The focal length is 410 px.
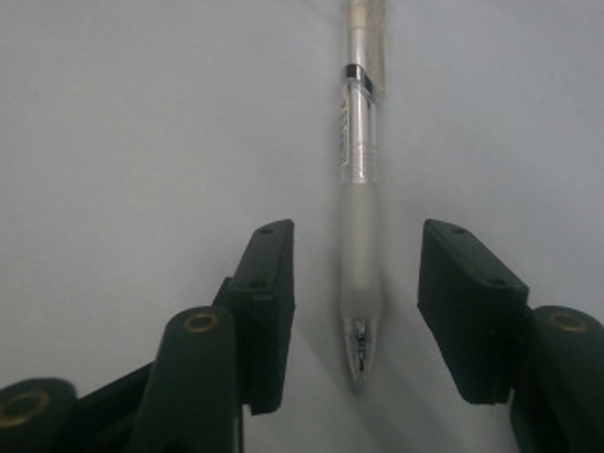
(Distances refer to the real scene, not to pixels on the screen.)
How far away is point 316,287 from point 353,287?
0.012 metres

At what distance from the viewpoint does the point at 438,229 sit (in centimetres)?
9.0

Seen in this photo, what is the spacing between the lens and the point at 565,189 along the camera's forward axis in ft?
0.421

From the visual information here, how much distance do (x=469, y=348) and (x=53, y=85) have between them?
6.10 inches

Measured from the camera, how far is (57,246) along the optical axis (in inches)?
5.00

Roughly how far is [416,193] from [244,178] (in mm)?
55

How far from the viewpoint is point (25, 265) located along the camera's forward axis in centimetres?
12.5

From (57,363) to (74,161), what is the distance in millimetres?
63

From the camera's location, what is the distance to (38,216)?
13.0cm

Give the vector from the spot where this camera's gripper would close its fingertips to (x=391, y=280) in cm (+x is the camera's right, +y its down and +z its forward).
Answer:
(1.5, 0.7, 0.9)

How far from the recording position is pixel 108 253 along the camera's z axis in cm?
12.6

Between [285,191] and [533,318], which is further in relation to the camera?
[285,191]

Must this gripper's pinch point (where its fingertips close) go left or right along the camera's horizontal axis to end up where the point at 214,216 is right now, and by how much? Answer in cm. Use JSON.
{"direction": "left", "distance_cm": 3.9}

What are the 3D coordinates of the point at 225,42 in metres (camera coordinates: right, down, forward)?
(-0.028, -0.067, 0.149)

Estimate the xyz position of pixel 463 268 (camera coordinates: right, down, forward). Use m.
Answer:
(0.030, 0.008, 0.076)

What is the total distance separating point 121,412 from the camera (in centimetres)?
6.4

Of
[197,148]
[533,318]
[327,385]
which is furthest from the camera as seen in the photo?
[197,148]

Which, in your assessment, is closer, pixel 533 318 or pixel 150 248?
pixel 533 318

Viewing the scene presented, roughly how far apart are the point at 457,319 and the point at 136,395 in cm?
5.9

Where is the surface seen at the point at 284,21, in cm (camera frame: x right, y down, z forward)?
(-0.6, -7.6, 15.2)

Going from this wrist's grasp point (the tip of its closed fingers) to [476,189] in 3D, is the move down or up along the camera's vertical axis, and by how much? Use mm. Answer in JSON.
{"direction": "up", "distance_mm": 20}

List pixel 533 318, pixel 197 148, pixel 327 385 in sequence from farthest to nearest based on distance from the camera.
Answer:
pixel 197 148, pixel 327 385, pixel 533 318

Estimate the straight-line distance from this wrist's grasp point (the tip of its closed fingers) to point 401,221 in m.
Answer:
0.026

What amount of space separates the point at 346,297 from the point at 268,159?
52mm

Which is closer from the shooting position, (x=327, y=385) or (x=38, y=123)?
(x=327, y=385)

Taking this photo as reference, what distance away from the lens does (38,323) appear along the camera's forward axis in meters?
0.120

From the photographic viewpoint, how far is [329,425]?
0.109 meters
